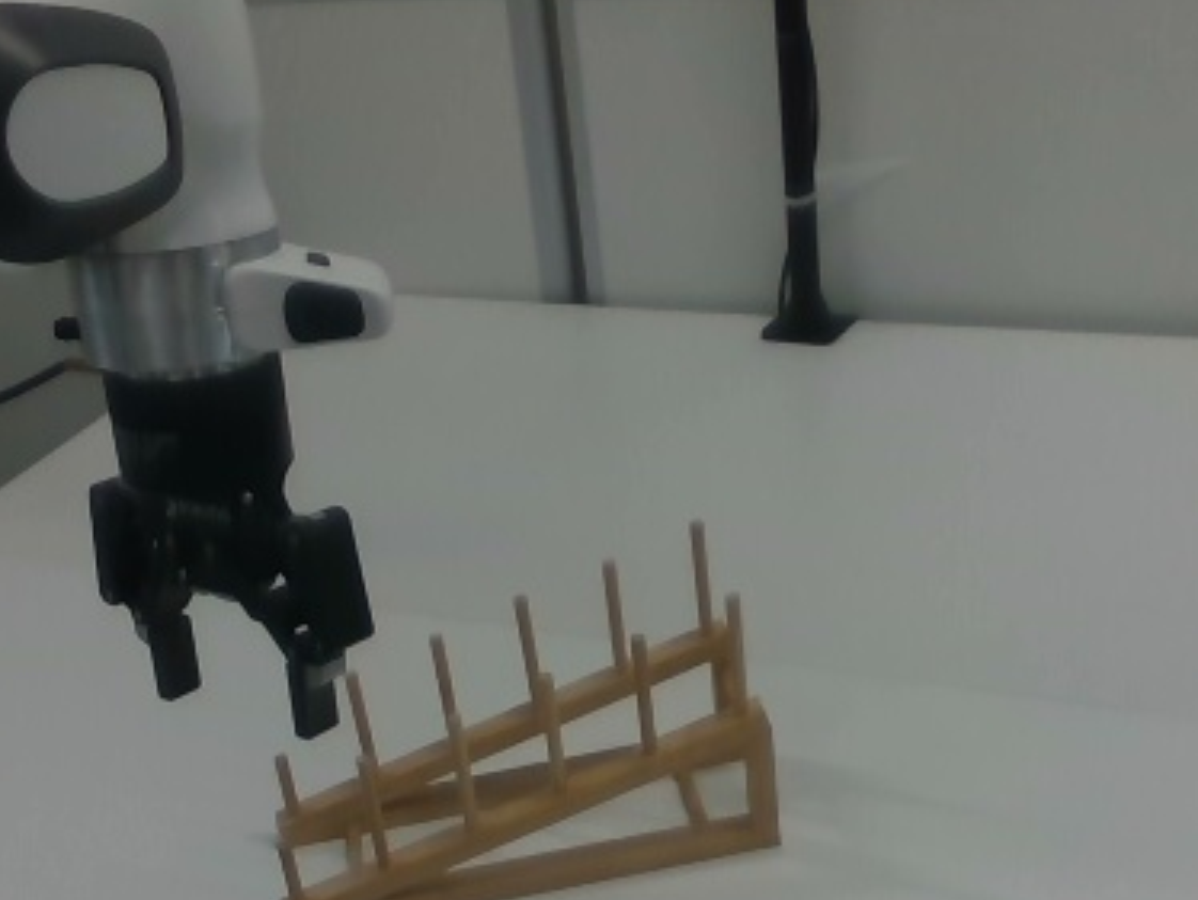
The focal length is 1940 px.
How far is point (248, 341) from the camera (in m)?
0.783
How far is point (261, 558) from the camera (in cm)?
82.7
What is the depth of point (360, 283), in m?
0.785
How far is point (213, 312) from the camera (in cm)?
77.4
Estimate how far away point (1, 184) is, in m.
0.674
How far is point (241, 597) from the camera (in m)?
0.833
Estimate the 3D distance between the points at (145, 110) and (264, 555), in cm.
19.3
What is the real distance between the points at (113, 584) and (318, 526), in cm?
13.9
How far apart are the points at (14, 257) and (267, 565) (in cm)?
18.0
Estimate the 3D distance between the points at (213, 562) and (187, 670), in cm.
9.6
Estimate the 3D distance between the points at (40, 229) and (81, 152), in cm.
3.1
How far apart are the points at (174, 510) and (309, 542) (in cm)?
8.2
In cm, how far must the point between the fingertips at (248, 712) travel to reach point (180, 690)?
4.4
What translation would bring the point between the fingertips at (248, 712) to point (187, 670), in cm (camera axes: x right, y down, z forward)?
-3.2, -2.0, 2.4
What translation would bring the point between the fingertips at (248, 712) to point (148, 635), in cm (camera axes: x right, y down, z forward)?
-4.7, -3.6, 0.7
